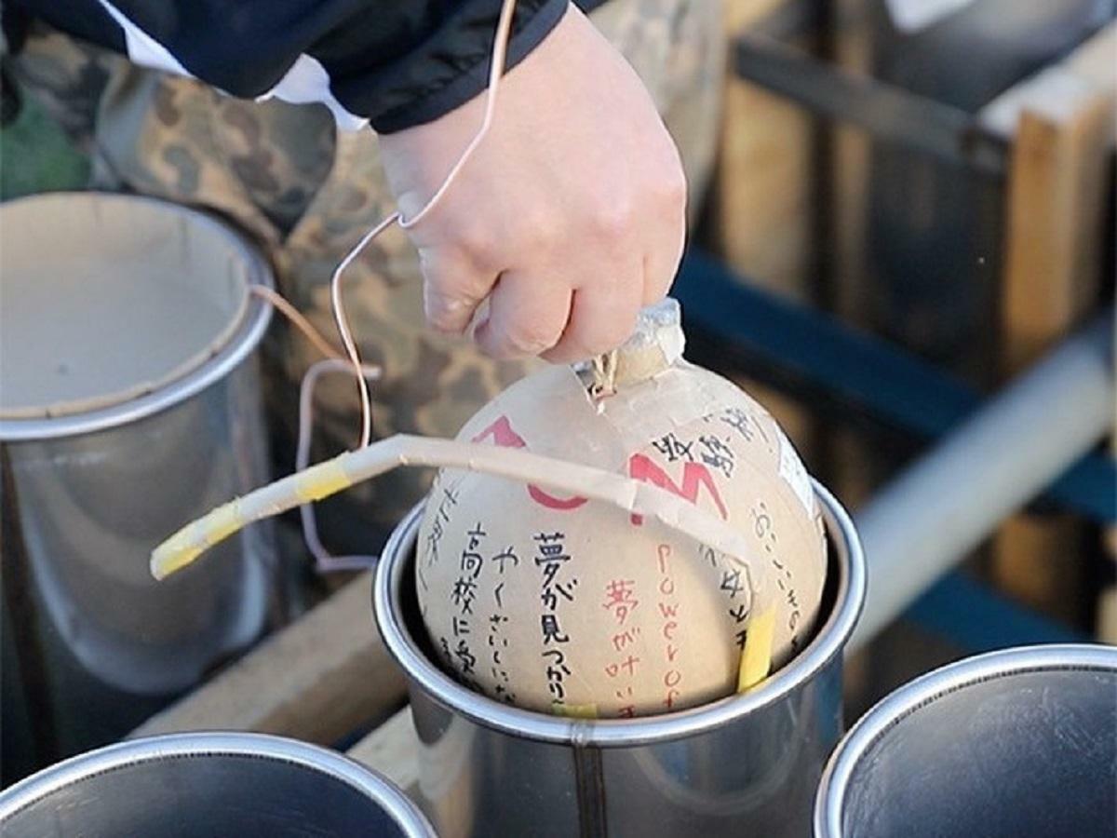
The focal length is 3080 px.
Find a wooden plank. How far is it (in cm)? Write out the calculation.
Position in the image: (301, 678)
Edges: (130, 734), (383, 647)
Size in the image = sqrt((383 - 130)**2 + (734 - 647)**2) = 268 px
Real size ~ 11.2 cm
Depth = focal length * real size / size in the image = 3080 * 11.2 / 268 = 128.7 cm
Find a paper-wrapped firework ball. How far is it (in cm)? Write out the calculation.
Position in the image: (610, 562)
Edges: (436, 653), (787, 441)
Size in the image = sqrt((787 - 436)**2 + (653 - 441)**2) = 410 px
Real size ~ 13.3 cm
Depth = focal length * real size / size in the image = 3080 * 13.3 / 410 = 99.9 cm
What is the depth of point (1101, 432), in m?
1.710
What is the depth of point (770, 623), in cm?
99.1
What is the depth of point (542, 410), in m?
1.012
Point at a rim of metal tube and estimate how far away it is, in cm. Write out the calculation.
Position in the image: (618, 728)
Edges: (403, 669), (849, 635)
Size in the image = sqrt((849 - 403)**2 + (669 - 635)**2) = 447 px
Real size ~ 14.6 cm
Depth = focal length * real size / size in the image = 3080 * 14.6 / 447 = 100.6 cm
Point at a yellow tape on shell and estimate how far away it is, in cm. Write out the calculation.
Position in the image: (758, 650)
Edges: (745, 691), (769, 608)
Size in the image = sqrt((769 - 745)**2 + (691 - 608)**2) = 86 px
Real size ~ 2.8 cm
Depth = focal length * real size / size in the image = 3080 * 2.8 / 86 = 100.3 cm
